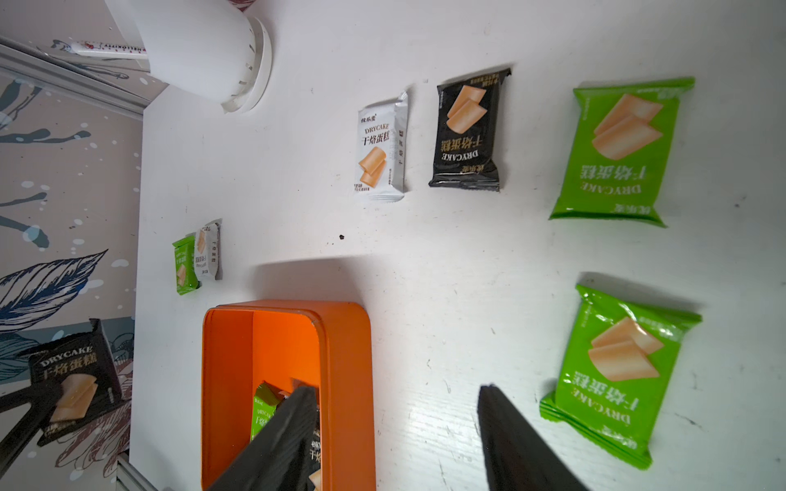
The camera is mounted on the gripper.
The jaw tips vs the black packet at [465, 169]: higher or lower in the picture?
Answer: lower
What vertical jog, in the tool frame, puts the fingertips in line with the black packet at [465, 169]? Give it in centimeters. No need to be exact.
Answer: up 4 cm
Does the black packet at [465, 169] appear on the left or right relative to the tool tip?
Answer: right
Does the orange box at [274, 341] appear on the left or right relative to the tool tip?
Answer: left
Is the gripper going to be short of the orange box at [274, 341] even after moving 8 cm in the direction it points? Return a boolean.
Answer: true
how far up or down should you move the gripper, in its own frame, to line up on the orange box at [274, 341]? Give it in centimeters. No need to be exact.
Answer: down 15 cm
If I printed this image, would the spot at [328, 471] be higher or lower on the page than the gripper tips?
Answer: lower
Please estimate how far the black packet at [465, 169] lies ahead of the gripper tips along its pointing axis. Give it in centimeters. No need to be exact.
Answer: about 13 cm
